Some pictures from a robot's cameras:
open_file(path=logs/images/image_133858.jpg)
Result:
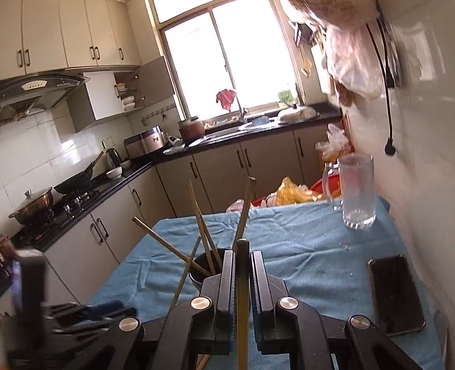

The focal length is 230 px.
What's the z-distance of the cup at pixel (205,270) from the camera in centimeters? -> 35.1 centimetres
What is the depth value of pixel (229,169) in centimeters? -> 166.8 centimetres
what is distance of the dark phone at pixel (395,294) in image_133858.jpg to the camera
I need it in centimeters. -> 25.7 centimetres
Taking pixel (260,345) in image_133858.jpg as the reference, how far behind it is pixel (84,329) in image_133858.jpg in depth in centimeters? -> 10.2 centimetres
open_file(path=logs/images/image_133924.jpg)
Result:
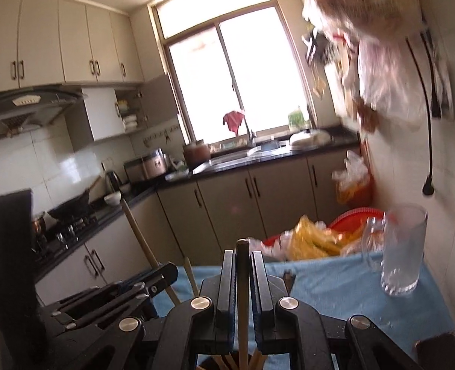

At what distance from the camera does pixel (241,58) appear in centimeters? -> 183.0 centimetres
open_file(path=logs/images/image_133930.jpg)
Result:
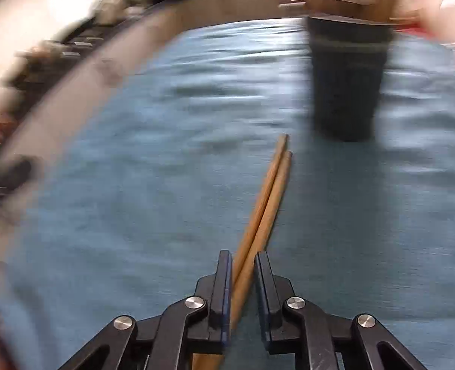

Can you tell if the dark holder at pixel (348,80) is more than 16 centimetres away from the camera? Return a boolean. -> false
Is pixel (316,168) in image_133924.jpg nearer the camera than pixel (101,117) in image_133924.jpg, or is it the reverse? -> pixel (316,168) in image_133924.jpg
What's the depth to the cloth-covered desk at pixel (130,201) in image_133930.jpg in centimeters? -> 19.6 centimetres
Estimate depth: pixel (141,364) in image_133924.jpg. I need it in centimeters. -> 5.4 centimetres
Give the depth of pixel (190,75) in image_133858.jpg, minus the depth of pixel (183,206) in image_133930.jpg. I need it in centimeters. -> 193.3 centimetres
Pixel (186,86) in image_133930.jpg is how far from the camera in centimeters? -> 29.2 centimetres
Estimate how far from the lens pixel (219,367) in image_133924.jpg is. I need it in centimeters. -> 21.7 centimetres
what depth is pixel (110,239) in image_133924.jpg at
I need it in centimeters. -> 119.9 centimetres
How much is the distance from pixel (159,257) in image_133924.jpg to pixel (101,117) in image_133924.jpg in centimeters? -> 116.9 centimetres
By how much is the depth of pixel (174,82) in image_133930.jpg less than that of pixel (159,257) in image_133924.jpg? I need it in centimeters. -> 125.5 centimetres
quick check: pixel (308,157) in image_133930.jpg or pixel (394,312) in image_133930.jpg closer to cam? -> pixel (394,312) in image_133930.jpg
